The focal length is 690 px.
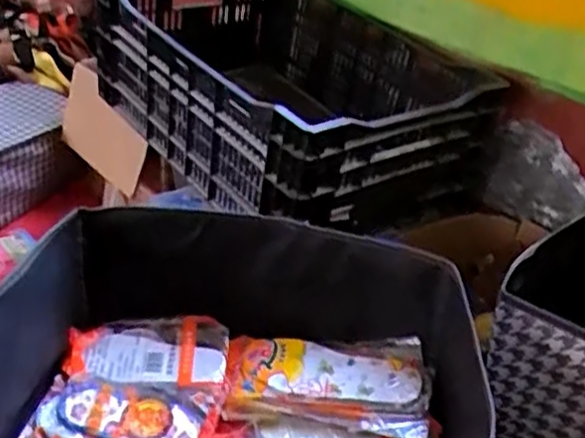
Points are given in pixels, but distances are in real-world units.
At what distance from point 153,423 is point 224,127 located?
1.490ft

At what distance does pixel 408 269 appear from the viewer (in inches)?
27.94

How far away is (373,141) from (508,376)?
36.1cm

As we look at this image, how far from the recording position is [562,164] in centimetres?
106.9

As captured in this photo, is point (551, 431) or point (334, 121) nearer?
point (551, 431)

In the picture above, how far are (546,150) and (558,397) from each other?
1.747 ft

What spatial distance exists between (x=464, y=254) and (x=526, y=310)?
46.5 cm

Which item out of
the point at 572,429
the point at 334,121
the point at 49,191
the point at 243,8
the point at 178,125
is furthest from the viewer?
the point at 49,191

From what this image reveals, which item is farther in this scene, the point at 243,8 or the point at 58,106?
the point at 58,106

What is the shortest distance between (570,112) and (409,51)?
304mm

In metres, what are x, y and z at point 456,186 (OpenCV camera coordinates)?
(0.257, -0.051, 1.084)

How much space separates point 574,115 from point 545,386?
0.49 m

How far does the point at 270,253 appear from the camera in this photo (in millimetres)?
728

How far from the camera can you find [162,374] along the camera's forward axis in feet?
2.39

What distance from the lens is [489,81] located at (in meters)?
1.00

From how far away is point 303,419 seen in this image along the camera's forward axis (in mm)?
691

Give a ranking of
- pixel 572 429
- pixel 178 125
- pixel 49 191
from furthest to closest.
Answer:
pixel 49 191 → pixel 178 125 → pixel 572 429

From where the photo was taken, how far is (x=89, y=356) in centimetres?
74.0

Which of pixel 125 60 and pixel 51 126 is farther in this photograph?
pixel 51 126

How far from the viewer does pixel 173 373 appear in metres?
0.73

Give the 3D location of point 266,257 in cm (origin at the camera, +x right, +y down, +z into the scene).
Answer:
(-2.8, 4.1, 73.0)

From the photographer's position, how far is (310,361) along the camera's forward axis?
0.73 meters

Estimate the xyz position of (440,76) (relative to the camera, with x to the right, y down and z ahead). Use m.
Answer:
(0.240, -0.230, 1.118)
